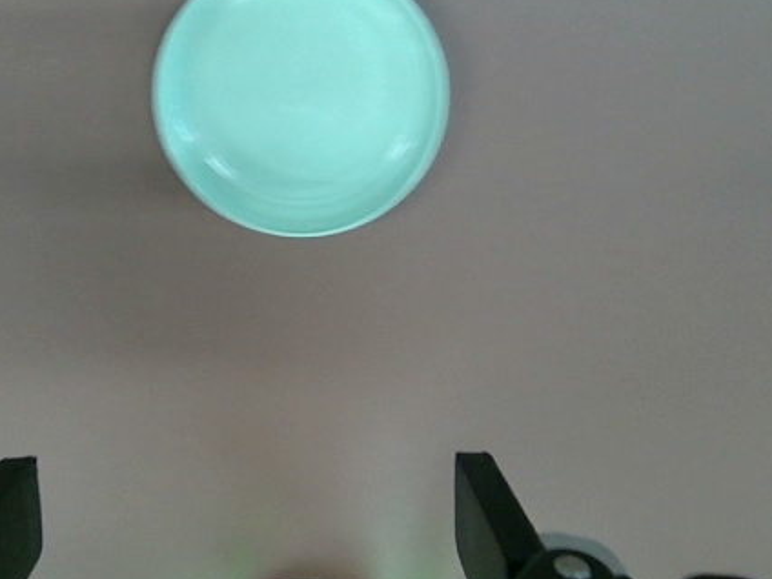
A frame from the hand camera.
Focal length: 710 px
Move the jaws to point at the green plate located at (301, 93): how far each way? I need it in centimeters. Format: JSON Use signs: + is right and down.
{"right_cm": 2.0, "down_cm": -10.3}
How far must I push the gripper forward so the fingertips line up with the green plate located at (301, 93)? I need it in centimeters. Format: JSON
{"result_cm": 35.0}
